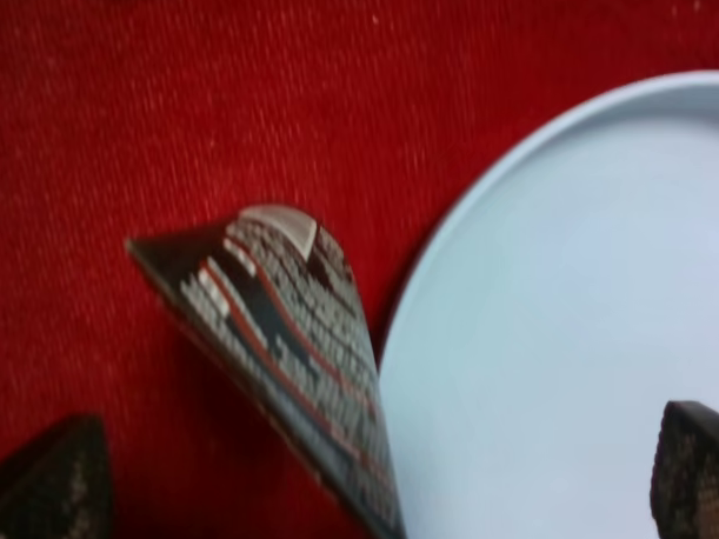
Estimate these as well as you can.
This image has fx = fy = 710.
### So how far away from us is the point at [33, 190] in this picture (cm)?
22.5

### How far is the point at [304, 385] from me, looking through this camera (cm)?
13.7

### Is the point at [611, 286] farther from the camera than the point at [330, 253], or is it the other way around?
point at [611, 286]

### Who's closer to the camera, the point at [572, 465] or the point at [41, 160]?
point at [41, 160]

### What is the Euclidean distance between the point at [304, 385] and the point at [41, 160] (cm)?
13.5

